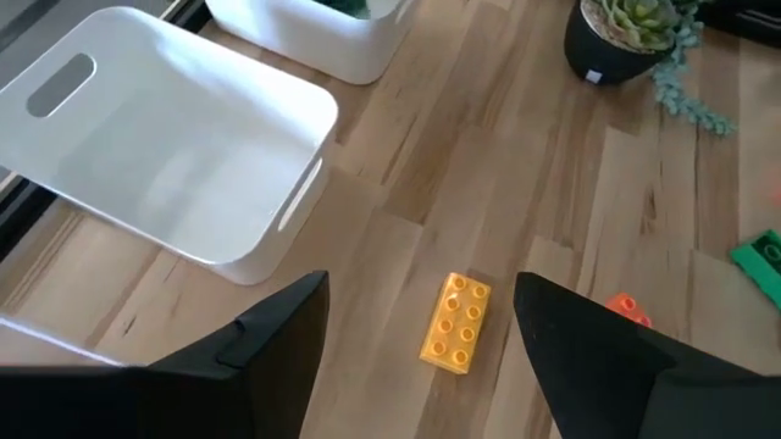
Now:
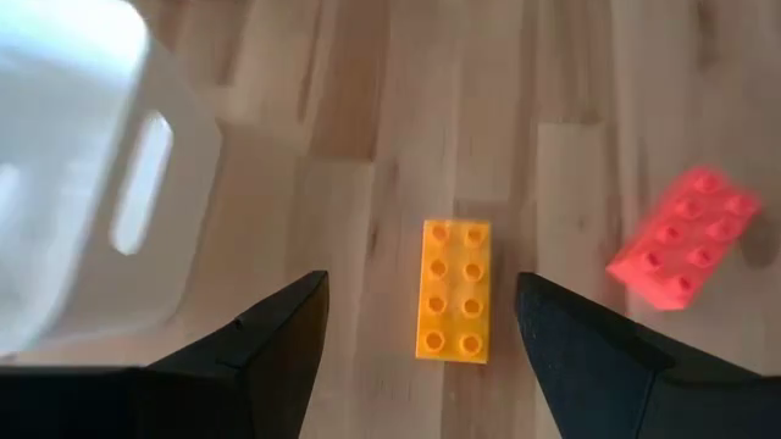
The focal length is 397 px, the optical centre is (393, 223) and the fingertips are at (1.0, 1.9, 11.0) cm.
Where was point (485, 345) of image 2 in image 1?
[468, 361]
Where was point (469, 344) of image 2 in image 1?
[459, 357]
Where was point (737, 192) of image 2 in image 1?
[643, 314]
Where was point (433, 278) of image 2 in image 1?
[448, 309]
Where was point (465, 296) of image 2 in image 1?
[464, 326]
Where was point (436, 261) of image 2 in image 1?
[452, 299]
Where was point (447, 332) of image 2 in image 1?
[448, 345]
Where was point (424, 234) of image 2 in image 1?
[448, 280]
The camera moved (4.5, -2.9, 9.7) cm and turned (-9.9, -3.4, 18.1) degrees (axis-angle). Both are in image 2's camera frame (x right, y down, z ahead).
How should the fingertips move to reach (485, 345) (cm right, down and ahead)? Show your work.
In image 1: (468, 361)
Lens distortion: small
Without the rotation = (468, 361) rotated by (9.9, 3.4, -18.1) degrees = (517, 258)
Shift in y = 258 - 345 = -87 px
Pixels from centre = 258 - 223 = 35 px
Depth = (focal length * move down - pixels from centre * move ahead) / shift = (397 * (-2.9) - 35 * 9.7) / (-87) = (-1151.3 - 339.5) / (-87) = -1490.8 / (-87) = 17.1 cm
Right of the camera = (x - centre x) * depth / focal length = (485 - 393) * 17.1 / 397 = 4.0 cm
Down from the camera = (y - centre y) * depth / focal length = (345 - 223) * 17.1 / 397 = 5.3 cm
Offset = (right, down, depth) - fingertips = (4.0, 5.3, 17.1) - (1.0, 1.9, 11.0) = (3.0, 3.4, 6.1) cm
Between the fingers? no
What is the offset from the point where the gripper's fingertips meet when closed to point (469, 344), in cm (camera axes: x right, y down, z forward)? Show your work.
In image 1: (459, 357)
Lens distortion: small
Without the rotation = (459, 357) rotated by (9.9, 3.4, -18.1) degrees = (507, 257)
Shift in y = 257 - 344 = -87 px
Pixels from centre = 257 - 223 = 34 px
Depth = (focal length * move down - pixels from centre * move ahead) / shift = (397 * (-2.9) - 34 * 9.7) / (-87) = (-1151.3 - 329.8) / (-87) = -1481.1 / (-87) = 17.0 cm
Right of the camera = (x - centre x) * depth / focal length = (469 - 393) * 17.0 / 397 = 3.3 cm
Down from the camera = (y - centre y) * depth / focal length = (344 - 223) * 17.0 / 397 = 5.2 cm
Offset = (right, down, depth) - fingertips = (3.3, 5.2, 17.0) - (1.0, 1.9, 11.0) = (2.3, 3.3, 6.0) cm
Between the fingers? no
